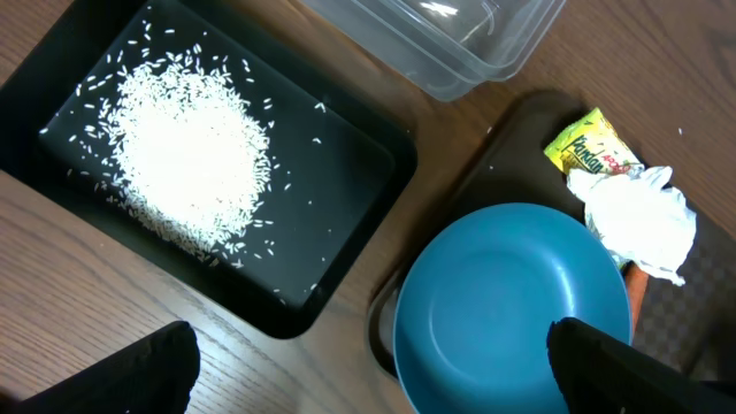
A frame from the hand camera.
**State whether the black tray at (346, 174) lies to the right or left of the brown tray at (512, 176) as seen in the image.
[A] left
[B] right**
[A]

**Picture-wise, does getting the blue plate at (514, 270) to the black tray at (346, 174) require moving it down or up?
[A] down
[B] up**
[B]

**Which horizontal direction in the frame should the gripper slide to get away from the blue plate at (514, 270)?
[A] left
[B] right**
[A]

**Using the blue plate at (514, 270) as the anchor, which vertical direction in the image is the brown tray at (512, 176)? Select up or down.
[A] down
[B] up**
[B]

